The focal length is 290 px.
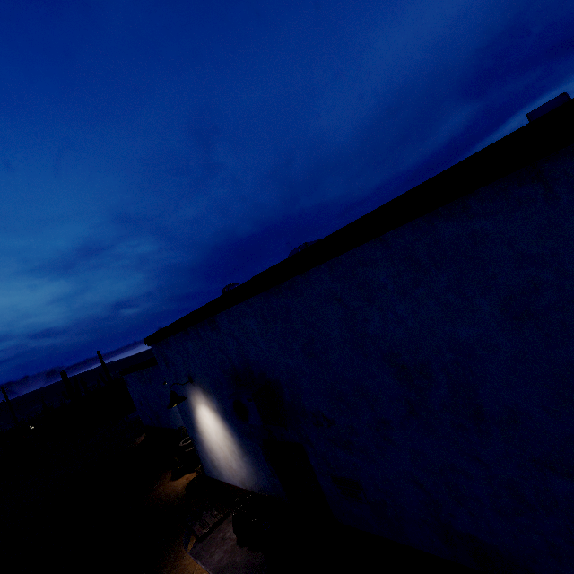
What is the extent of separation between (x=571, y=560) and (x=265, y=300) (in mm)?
4208

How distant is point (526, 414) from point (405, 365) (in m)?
1.08

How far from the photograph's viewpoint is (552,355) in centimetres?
236

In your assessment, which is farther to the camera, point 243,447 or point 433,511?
point 243,447

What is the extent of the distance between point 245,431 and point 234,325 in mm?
2484

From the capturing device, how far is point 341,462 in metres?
4.36

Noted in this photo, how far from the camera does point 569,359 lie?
230cm

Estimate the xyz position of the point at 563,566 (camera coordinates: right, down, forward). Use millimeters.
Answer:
(2642, 2667, 2740)

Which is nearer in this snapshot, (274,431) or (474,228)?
(474,228)

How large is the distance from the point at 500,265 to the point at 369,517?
4.12m

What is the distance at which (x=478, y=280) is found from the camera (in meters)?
2.55

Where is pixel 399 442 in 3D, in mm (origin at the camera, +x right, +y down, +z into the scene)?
(1402, 1938, 3574)

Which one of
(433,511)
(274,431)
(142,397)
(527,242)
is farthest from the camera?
(142,397)

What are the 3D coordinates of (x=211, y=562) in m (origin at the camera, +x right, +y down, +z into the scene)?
(-1.62, 5.89, 6.13)

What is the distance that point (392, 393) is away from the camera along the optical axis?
3.45 m

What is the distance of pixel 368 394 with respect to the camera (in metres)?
3.68

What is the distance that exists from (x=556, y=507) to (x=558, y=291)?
2065 millimetres

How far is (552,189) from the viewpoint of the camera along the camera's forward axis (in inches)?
82.5

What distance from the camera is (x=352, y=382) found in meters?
3.80

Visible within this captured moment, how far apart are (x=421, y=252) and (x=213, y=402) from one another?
5.71 meters

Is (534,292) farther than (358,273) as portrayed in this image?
No

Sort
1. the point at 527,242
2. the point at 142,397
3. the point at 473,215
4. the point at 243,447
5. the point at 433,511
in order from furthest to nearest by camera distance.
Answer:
the point at 142,397 → the point at 243,447 → the point at 433,511 → the point at 473,215 → the point at 527,242

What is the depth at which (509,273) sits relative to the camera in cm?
240
